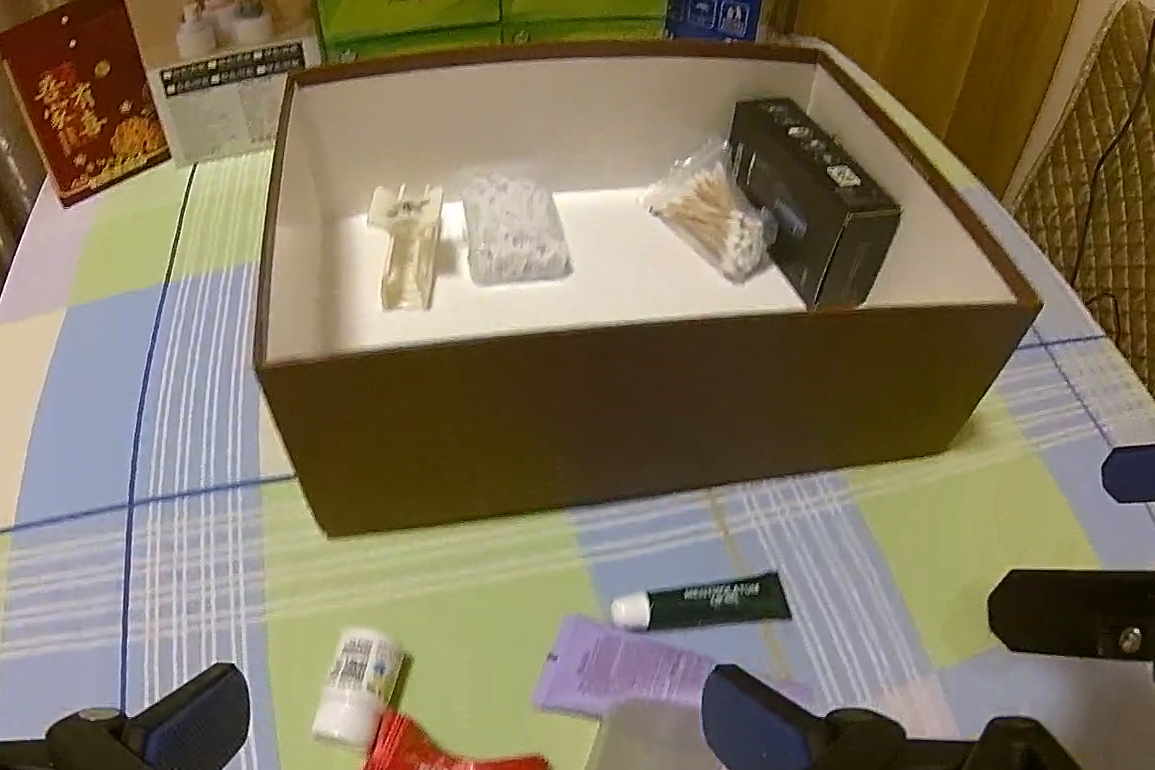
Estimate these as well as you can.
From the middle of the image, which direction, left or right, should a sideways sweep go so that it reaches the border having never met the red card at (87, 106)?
Right
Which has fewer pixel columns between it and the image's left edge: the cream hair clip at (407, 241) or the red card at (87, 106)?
The red card
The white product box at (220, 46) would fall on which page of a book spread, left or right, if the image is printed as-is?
Left
